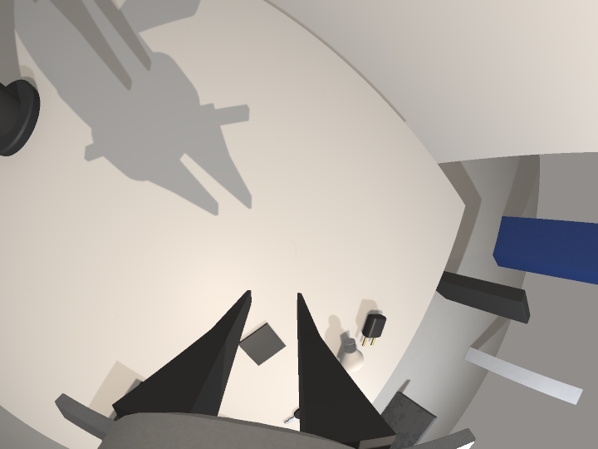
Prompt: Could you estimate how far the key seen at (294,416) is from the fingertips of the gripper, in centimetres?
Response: 29.5 cm

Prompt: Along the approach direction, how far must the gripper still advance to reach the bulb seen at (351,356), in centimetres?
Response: 12.7 cm

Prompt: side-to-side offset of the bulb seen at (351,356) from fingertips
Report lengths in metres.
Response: 0.093 m to the right

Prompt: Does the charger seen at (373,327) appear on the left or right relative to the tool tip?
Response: Right

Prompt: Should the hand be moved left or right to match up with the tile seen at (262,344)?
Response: Left

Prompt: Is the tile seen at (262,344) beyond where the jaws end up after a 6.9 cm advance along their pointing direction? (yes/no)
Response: Yes

